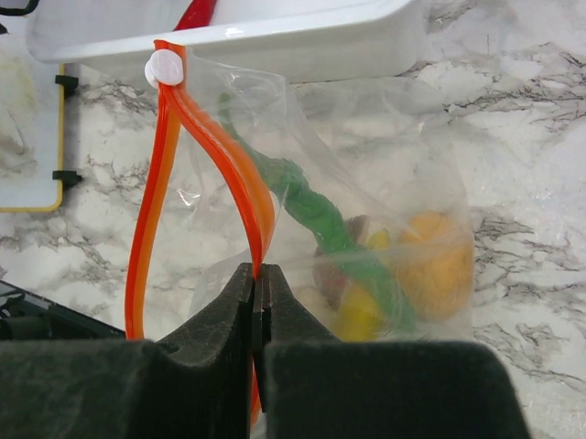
Quick one: point (x=81, y=48) or point (x=227, y=316), which is farther out from the camera? Point (x=81, y=48)
Quick one: point (x=533, y=165) or point (x=366, y=139), which is farther out from the camera? Point (x=366, y=139)
Quick one: point (x=512, y=106) or point (x=328, y=31), which is farther out from the camera? Point (x=512, y=106)
What's the camera depth reading for point (x=574, y=412)? ~0.31 metres
